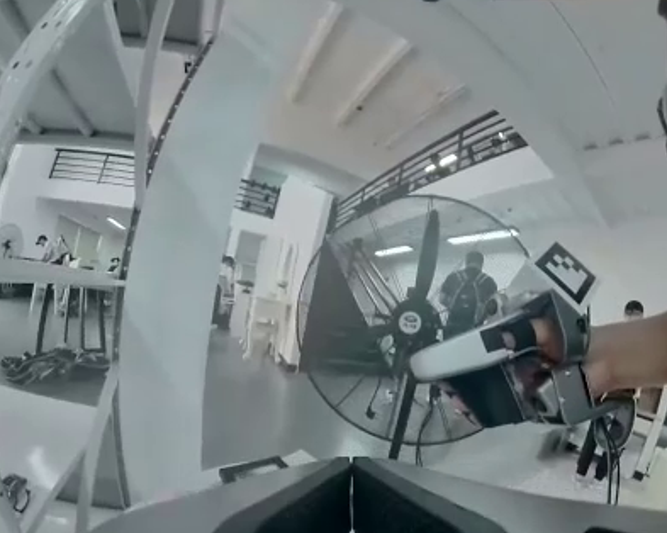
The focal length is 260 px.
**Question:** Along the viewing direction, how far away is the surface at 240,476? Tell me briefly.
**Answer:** Close to 0.30 m.

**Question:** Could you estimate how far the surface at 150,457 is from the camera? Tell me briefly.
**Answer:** The camera is 0.48 m from the surface at 150,457.

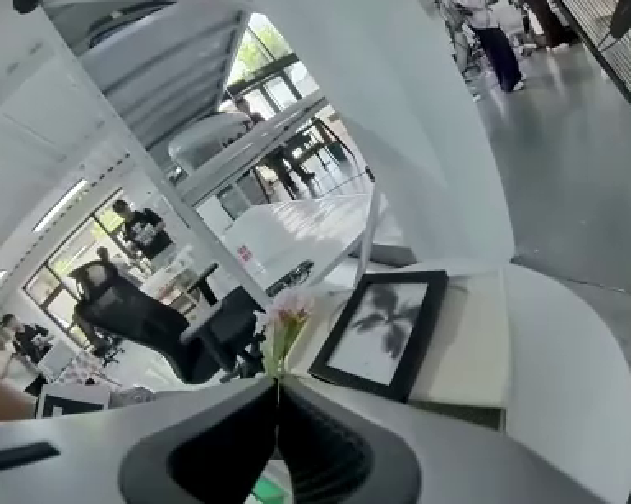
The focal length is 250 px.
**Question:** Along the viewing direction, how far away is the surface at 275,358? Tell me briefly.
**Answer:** Close to 0.34 m.

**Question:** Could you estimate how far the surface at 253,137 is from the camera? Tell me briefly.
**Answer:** The camera is 0.56 m from the surface at 253,137.

